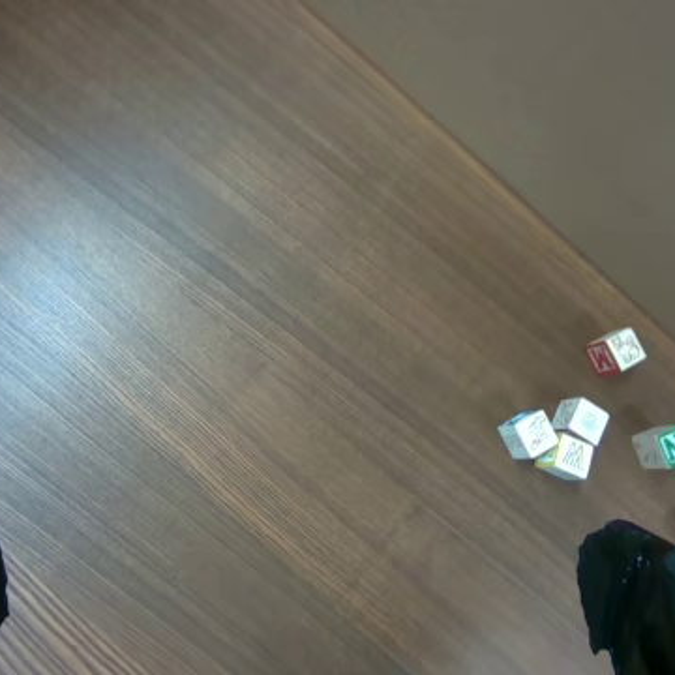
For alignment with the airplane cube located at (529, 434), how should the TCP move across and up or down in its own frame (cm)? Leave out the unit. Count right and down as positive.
[18.2, 21.4]

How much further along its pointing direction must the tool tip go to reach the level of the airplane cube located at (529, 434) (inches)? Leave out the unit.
13.3

